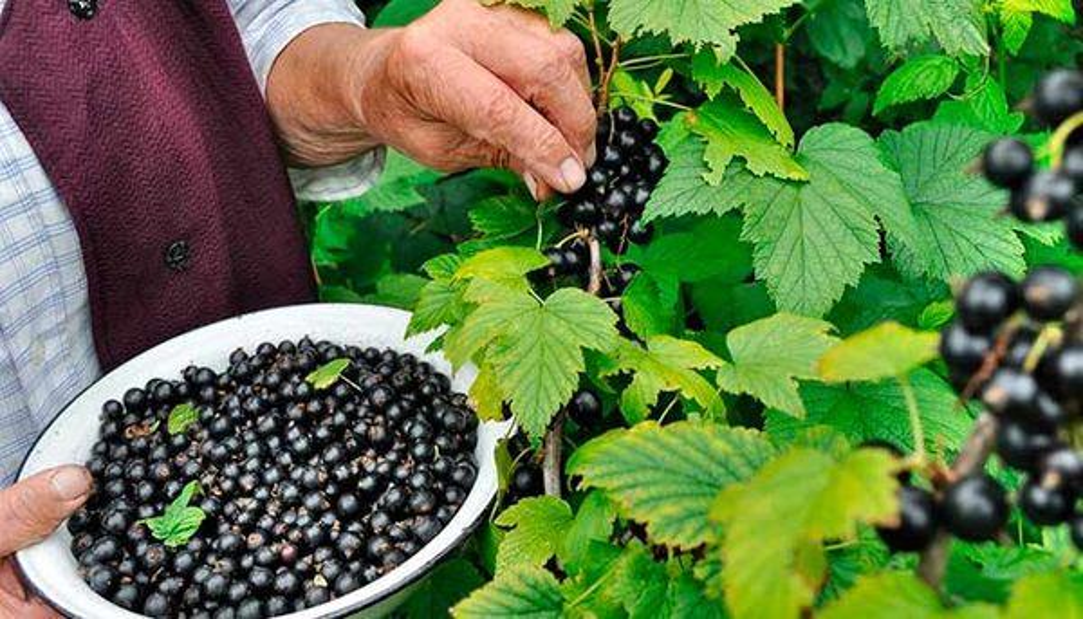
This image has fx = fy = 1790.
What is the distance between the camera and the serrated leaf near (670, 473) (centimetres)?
58.7

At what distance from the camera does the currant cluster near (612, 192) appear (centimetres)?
80.1

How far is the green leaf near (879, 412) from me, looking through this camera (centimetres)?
74.5

